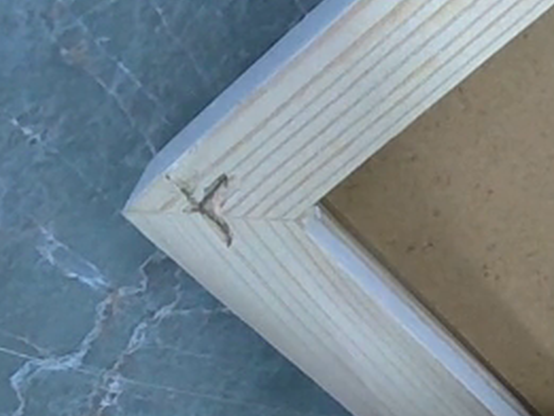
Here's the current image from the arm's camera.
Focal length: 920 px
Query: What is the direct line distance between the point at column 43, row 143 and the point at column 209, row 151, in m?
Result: Close to 0.030 m.
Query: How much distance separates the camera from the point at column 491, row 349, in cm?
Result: It's roughly 14.0 cm from the lens.
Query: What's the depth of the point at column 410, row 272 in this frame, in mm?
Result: 137 mm from the camera.
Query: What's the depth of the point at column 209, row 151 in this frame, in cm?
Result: It's 12.3 cm away.
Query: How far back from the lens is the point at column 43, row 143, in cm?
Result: Estimated at 14.2 cm.
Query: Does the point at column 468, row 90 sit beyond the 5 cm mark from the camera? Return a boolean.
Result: True
